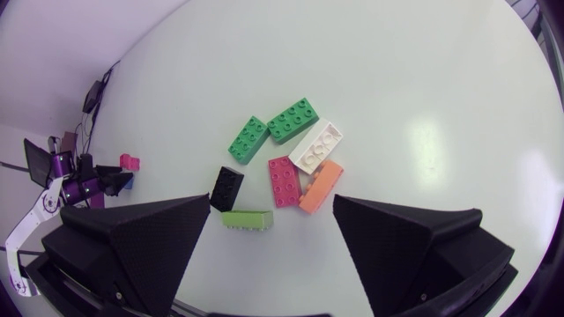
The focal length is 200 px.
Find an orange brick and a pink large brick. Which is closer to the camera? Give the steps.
Orange brick: pixel (318, 189), depth ≈ 21.4 cm
Pink large brick: pixel (285, 177), depth ≈ 24.1 cm
Comparison: 21.4 < 24.1
Answer: orange brick
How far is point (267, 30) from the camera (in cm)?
32.6
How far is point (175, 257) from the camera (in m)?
0.070
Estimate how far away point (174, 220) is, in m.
0.073
